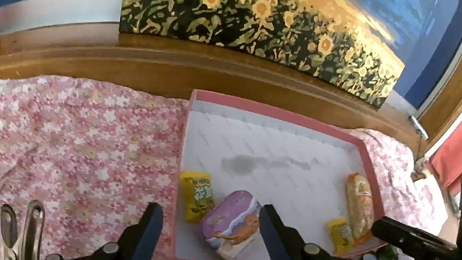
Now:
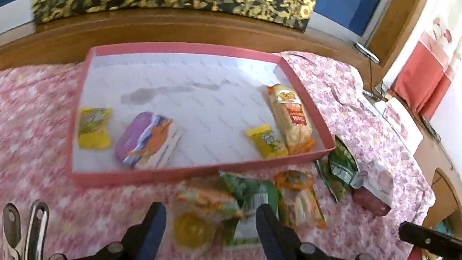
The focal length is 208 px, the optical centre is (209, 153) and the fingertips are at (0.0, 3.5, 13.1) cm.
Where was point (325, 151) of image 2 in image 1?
[379, 247]
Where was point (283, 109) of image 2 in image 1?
[358, 201]
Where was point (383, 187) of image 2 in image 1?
out of view
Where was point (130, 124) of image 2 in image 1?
[226, 199]
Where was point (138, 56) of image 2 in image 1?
[239, 112]
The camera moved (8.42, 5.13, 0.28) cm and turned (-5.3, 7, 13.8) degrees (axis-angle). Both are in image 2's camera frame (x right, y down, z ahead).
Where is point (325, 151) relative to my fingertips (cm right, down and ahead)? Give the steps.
In image 1: (379, 247)
Lens distortion: too large to triangulate
Estimated depth ≈ 21.0 cm
Right of the camera ≈ 13.3 cm
Down from the camera ≈ -0.2 cm
From the fingertips = (right, down, depth) − fingertips = (13.3, -0.2, 21.0) − (0.0, 3.5, 13.1) = (13.3, -3.7, 7.9) cm
Between the fingers? no
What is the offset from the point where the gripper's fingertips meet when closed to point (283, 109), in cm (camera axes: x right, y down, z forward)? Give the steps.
In image 1: (358, 201)
Lens distortion: too large to triangulate
Estimated depth ≈ 24.1 cm
Right of the camera ≈ 9.2 cm
Down from the camera ≈ -5.5 cm
From the fingertips = (right, down, depth) − fingertips = (9.2, -5.5, 24.1) − (0.0, 3.5, 13.1) = (9.2, -9.0, 11.0) cm
Between the fingers? no
